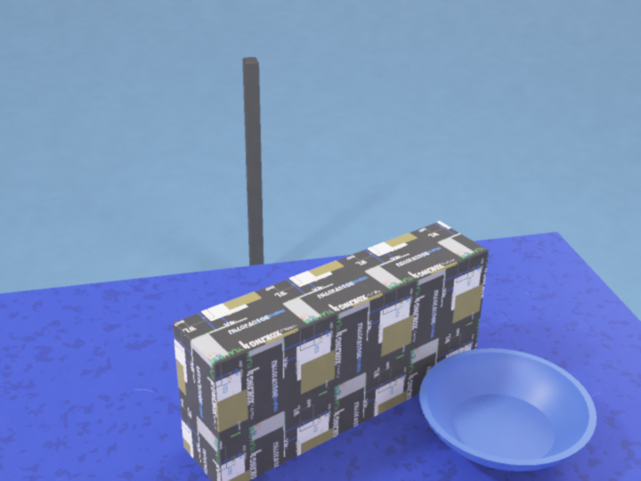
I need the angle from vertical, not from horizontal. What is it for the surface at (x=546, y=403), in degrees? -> 48°
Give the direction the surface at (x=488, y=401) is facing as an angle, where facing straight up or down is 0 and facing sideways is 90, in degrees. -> 0°
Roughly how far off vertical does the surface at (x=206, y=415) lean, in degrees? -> 0°
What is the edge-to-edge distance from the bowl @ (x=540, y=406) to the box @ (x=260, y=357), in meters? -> 0.006 m
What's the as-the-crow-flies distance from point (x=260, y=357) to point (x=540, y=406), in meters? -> 0.201 m
